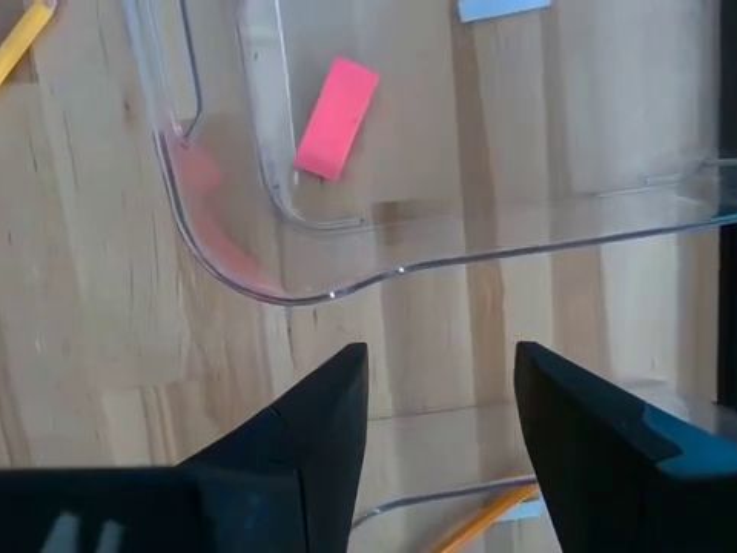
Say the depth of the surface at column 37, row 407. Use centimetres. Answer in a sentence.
In this image, the depth of the surface at column 37, row 407 is roughly 24.0 centimetres.
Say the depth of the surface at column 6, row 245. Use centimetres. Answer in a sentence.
In this image, the depth of the surface at column 6, row 245 is roughly 22.9 centimetres.
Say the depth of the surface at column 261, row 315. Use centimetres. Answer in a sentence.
In this image, the depth of the surface at column 261, row 315 is roughly 24.5 centimetres.
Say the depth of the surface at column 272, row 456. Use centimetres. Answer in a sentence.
In this image, the depth of the surface at column 272, row 456 is roughly 6.0 centimetres.
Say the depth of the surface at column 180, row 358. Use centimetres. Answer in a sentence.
In this image, the depth of the surface at column 180, row 358 is roughly 24.4 centimetres.
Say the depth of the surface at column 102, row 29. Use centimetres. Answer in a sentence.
In this image, the depth of the surface at column 102, row 29 is roughly 22.1 centimetres.
